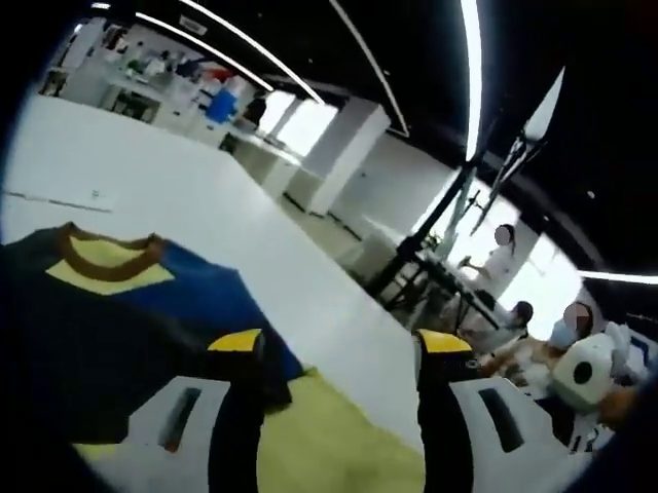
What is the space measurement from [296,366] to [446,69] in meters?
3.22

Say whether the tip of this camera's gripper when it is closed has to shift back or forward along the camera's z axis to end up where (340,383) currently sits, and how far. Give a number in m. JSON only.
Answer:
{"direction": "forward", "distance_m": 0.076}

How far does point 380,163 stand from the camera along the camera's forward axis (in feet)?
15.67

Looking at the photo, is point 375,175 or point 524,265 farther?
point 375,175

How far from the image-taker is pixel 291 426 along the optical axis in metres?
0.12

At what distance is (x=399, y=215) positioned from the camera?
14.822 feet

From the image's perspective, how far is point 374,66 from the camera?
8.080ft

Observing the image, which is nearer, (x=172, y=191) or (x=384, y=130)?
(x=172, y=191)

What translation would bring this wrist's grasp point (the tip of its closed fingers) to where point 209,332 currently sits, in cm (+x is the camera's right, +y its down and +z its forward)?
(-10.8, 2.8, 2.9)

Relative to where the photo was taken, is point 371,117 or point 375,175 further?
point 375,175

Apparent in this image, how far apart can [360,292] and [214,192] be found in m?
0.38

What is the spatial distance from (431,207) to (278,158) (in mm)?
3225

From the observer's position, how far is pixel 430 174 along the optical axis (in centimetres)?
431.4

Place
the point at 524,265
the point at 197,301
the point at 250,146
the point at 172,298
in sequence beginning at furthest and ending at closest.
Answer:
the point at 524,265, the point at 250,146, the point at 197,301, the point at 172,298

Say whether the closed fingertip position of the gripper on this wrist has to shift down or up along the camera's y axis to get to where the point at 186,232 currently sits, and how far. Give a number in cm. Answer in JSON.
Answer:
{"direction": "up", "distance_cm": 6.3}

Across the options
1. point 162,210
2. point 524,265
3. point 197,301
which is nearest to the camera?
point 197,301

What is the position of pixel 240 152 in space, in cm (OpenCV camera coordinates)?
(-145.6, -133.3, 284.3)

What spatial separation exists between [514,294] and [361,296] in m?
4.44

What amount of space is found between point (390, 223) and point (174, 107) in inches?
169.12

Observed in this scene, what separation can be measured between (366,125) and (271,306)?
441.6cm

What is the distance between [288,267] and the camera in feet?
1.18

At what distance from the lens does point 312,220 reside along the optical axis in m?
3.95

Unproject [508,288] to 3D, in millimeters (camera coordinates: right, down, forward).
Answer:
(3314, 901, 3213)

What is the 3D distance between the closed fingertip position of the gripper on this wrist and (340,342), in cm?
16.4

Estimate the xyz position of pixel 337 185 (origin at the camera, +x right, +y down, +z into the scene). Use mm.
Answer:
(4, -1163, 4415)

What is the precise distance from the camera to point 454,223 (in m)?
0.52

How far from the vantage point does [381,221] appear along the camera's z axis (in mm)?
4662
